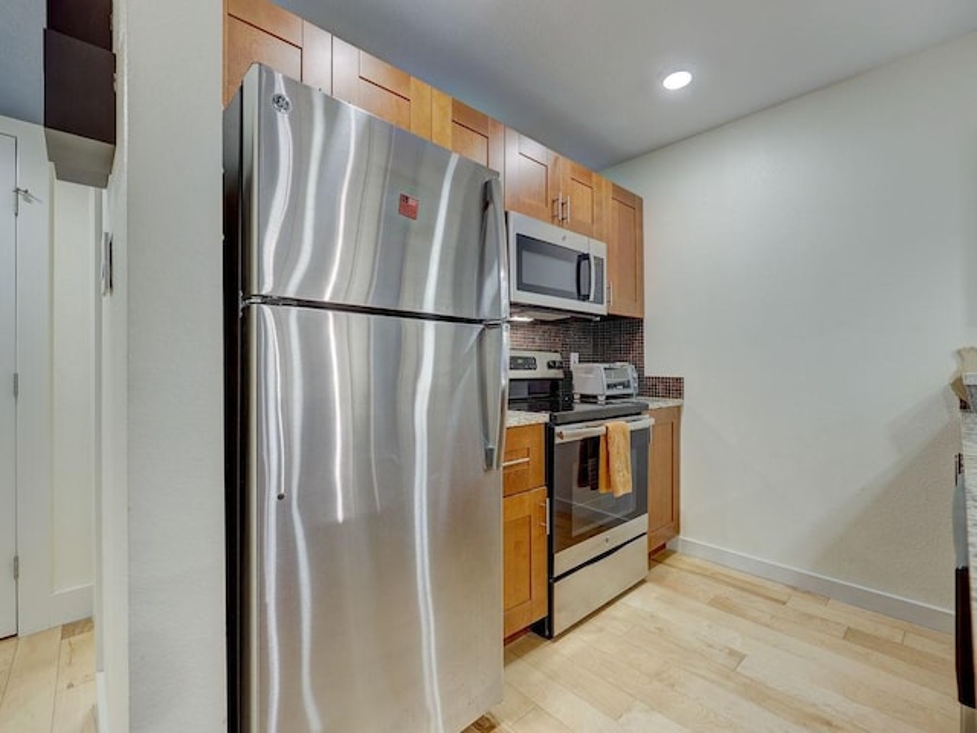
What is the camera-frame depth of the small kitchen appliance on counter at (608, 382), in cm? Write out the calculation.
Edge pixels: (572, 382), (638, 381)
Actual size across the line of sight ~ 36.8 cm
Size in the image = sqrt((638 - 572)**2 + (382 - 381)**2) = 66 px
Focal length ~ 460 px
Distance from the camera = focal length * actual size / size in the image = 460 * 36.8 / 66 = 256.5 cm
